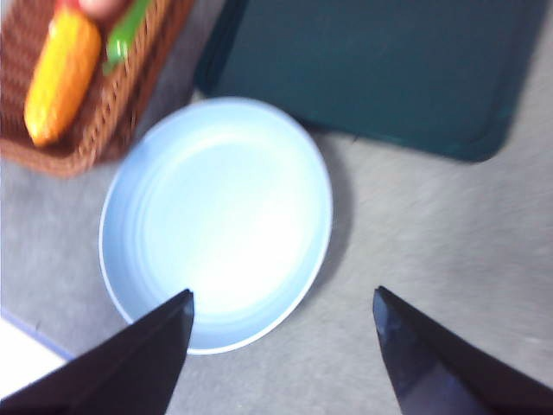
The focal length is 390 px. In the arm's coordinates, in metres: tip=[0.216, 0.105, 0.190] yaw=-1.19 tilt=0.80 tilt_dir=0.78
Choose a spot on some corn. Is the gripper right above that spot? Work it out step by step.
Corn: pixel (60, 73)
Where the gripper would land: (370, 327)
Gap right in the picture ≈ -0.268 m
Gap up in the picture ≈ 0.231 m
Picture right, in the arm's axes = (cos(yaw), sin(yaw)) = (cos(-1.19), sin(-1.19)) = (0.372, -0.928)
Picture up, in the arm's axes = (-sin(yaw), cos(yaw)) = (0.928, 0.372)
Move = gap right · picture right + gap up · picture up = -0.268 · (0.372, -0.928) + 0.231 · (0.928, 0.372) = (0.115, 0.335) m
Target = tip + move = (0.216, 0.105) + (0.115, 0.335) = (0.331, 0.440) m
Length of the move = √(0.115² + 0.335²) = 0.354 m
Lined up (within 0.02 m)? 0.354 ≥ 0.02, so no
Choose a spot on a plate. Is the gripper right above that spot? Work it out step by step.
Plate: pixel (217, 223)
Where the gripper would land: (370, 327)
Gap right in the picture ≈ -0.119 m
Gap up in the picture ≈ 0.082 m
Picture right, in the arm's axes = (cos(yaw), sin(yaw)) = (cos(-1.19), sin(-1.19)) = (0.372, -0.928)
Picture up, in the arm's axes = (-sin(yaw), cos(yaw)) = (0.928, 0.372)
Move = gap right · picture right + gap up · picture up = -0.119 · (0.372, -0.928) + 0.082 · (0.928, 0.372) = (0.032, 0.141) m
Target = tip + move = (0.216, 0.105) + (0.032, 0.141) = (0.248, 0.246) m
Length of the move = √(0.032² + 0.141²) = 0.145 m
Lined up (within 0.02 m)? 0.145 ≥ 0.02, so no
